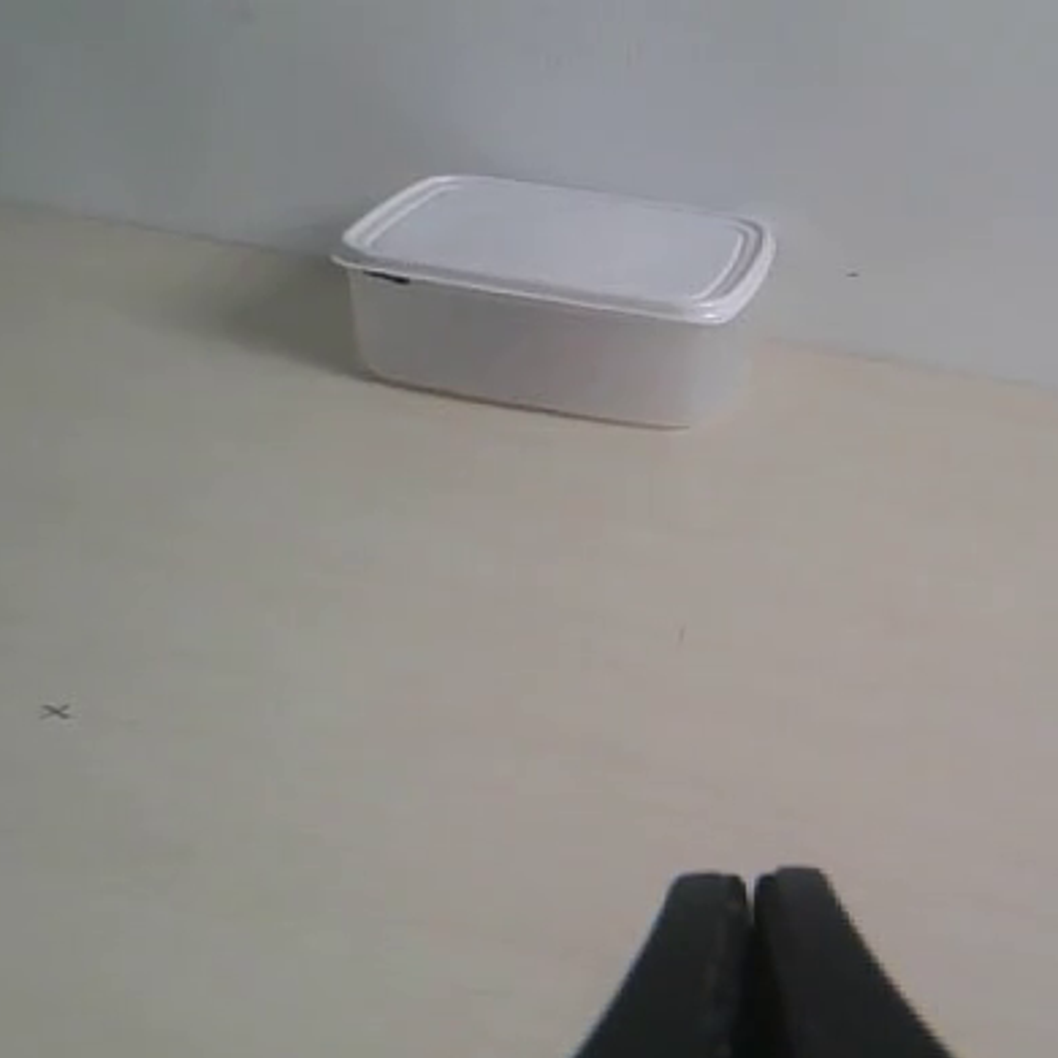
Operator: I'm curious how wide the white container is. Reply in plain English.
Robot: About 7 in, judging by the image.
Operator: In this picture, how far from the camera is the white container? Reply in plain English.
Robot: Its depth is about 23 in.
